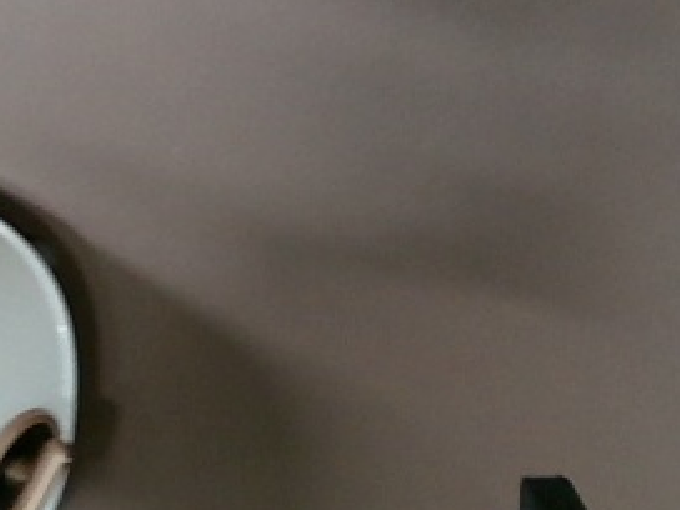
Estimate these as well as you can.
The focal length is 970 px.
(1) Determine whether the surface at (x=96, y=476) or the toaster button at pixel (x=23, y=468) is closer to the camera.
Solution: the toaster button at pixel (x=23, y=468)
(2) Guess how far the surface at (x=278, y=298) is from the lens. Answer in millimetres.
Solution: 307 millimetres
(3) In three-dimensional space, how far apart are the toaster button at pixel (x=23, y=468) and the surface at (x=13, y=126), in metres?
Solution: 0.116 metres
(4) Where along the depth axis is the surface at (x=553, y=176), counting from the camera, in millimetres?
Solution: 260 millimetres
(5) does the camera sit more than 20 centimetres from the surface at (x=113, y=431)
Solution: yes
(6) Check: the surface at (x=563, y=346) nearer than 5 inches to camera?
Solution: no
